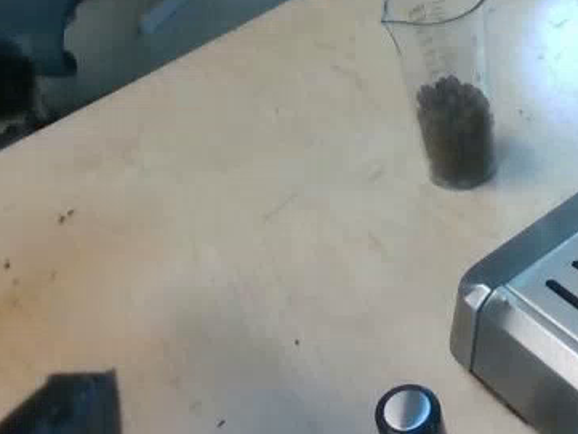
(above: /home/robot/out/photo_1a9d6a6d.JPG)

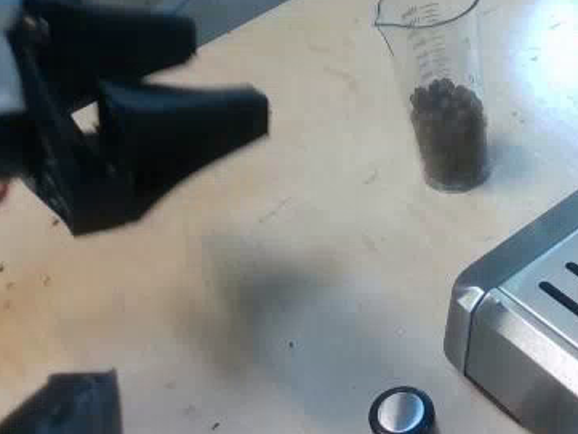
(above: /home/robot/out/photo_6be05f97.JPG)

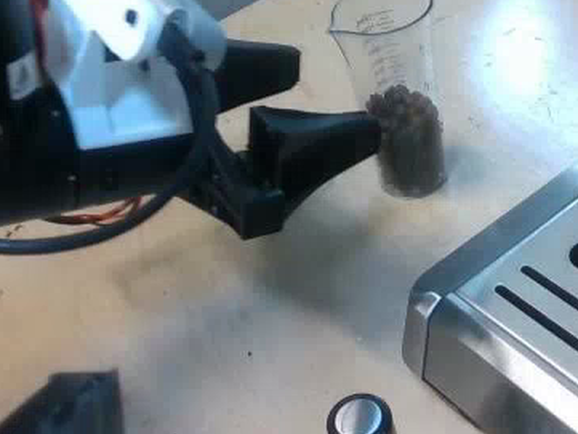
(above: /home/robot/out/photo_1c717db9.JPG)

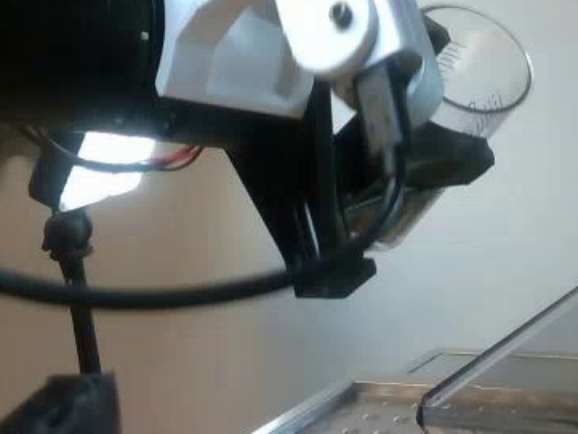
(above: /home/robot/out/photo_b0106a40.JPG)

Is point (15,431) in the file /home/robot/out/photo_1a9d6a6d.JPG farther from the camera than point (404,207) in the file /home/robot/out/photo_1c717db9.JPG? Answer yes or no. no
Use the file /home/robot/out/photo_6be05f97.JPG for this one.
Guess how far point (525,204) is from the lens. 52.2 cm
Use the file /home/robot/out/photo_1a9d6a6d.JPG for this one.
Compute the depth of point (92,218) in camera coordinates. 60.4 cm
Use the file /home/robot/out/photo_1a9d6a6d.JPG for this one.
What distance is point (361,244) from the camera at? 53.1 cm
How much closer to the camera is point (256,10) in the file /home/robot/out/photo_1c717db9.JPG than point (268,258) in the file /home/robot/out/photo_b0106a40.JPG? 76.9 cm
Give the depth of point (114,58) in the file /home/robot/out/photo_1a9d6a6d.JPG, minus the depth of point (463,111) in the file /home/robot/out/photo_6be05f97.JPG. 169.4 cm
